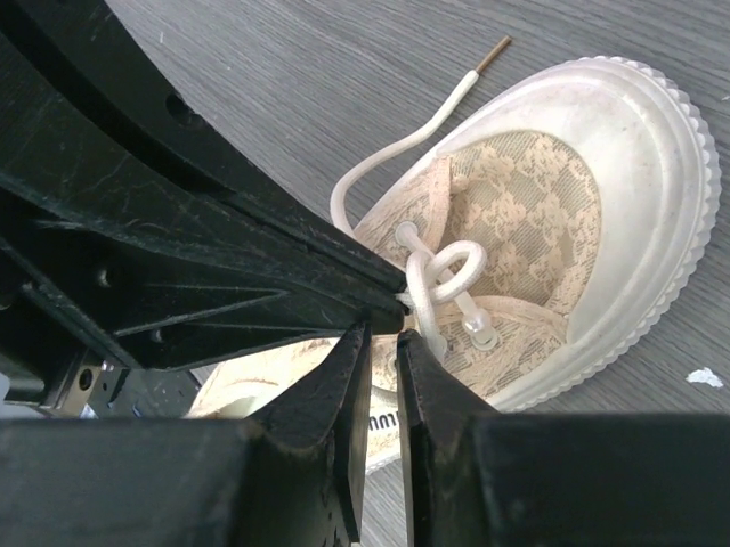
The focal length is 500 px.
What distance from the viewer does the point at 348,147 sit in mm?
250

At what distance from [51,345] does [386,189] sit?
152mm

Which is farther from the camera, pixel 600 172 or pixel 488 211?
pixel 488 211

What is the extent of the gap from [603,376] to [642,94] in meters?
0.103

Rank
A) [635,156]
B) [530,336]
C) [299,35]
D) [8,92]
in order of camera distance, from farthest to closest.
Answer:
1. [299,35]
2. [530,336]
3. [635,156]
4. [8,92]

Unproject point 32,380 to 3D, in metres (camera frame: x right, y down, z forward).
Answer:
(-0.085, 0.028, 0.131)

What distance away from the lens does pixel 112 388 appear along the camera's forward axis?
14.66 inches

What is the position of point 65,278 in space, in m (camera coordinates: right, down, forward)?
(-0.067, 0.001, 0.114)

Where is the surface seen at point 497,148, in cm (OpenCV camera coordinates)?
(4.3, -4.0, 15.5)

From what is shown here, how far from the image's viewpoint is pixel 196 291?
137mm

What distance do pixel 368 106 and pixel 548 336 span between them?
0.147 meters

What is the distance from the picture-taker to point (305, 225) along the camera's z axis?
131mm

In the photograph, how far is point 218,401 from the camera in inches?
8.04

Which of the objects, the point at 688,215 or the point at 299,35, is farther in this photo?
the point at 299,35

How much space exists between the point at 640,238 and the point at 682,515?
120 millimetres

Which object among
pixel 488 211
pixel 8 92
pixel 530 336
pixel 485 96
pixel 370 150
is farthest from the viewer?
pixel 370 150

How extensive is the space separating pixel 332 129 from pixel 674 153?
167 mm

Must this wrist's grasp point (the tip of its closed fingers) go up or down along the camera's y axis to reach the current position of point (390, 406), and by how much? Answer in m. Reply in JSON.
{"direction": "down", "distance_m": 0.027}

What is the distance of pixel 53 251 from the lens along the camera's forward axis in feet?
0.358

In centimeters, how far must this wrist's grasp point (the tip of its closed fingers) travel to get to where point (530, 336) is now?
4.7

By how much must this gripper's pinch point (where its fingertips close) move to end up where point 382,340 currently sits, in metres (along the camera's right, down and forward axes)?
(0.001, 0.003, 0.023)

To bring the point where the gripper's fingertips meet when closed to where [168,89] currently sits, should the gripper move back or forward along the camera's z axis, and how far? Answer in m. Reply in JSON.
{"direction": "back", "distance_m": 0.031}

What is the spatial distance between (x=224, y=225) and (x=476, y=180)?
0.295 ft

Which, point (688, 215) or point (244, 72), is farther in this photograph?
point (244, 72)

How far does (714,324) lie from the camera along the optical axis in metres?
0.161

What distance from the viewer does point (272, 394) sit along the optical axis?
0.192 meters

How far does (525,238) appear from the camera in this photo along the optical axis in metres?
0.165
